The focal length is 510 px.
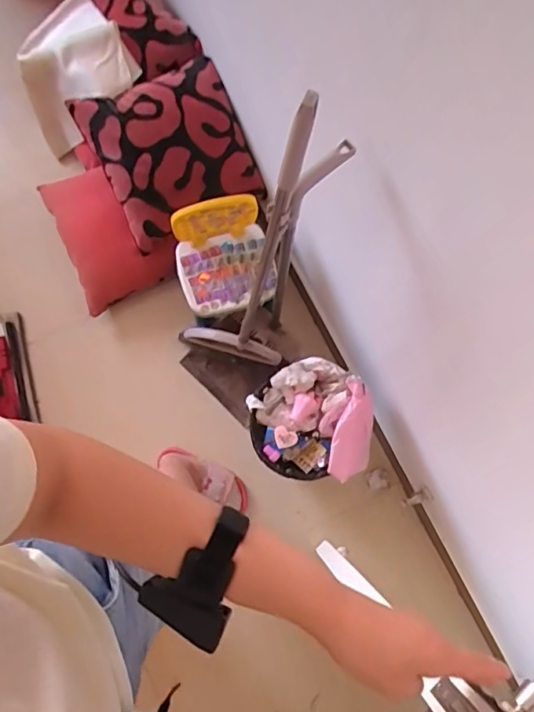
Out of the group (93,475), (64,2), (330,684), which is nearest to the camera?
(93,475)

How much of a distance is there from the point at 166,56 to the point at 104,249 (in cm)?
43.5

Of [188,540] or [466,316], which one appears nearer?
[188,540]

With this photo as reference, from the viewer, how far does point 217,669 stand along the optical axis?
124.3 centimetres

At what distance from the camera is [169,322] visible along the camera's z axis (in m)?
1.264

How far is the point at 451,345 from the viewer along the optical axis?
109.0 cm

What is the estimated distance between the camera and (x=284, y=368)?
1.102 metres

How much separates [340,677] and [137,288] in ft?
3.483

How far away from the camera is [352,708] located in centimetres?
119.9

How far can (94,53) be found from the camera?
1017mm

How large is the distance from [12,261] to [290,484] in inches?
36.82

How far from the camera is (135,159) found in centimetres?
107.3

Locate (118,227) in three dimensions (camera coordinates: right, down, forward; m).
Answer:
(-0.335, -0.291, 1.150)

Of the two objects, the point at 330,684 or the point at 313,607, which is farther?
the point at 330,684

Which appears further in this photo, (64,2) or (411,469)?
(411,469)

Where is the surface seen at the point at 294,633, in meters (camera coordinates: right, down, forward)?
(0.067, 0.669, 1.224)

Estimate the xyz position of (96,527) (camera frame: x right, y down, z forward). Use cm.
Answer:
(-11.6, 11.6, 34.5)

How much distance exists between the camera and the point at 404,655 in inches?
14.21

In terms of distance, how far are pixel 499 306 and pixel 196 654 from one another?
1.071 m

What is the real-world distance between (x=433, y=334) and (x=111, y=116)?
799 millimetres

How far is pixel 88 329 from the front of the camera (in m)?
1.280

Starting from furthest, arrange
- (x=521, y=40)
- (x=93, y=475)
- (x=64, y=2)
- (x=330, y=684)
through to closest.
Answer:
(x=330, y=684), (x=64, y=2), (x=521, y=40), (x=93, y=475)

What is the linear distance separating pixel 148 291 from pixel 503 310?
80.8 centimetres
